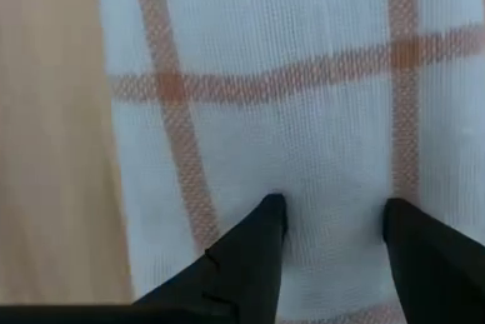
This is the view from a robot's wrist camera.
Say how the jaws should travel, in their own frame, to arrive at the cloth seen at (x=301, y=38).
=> left: 0.010 m, up: 0.046 m, forward: 0.011 m
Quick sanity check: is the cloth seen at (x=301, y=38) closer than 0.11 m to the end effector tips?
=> yes
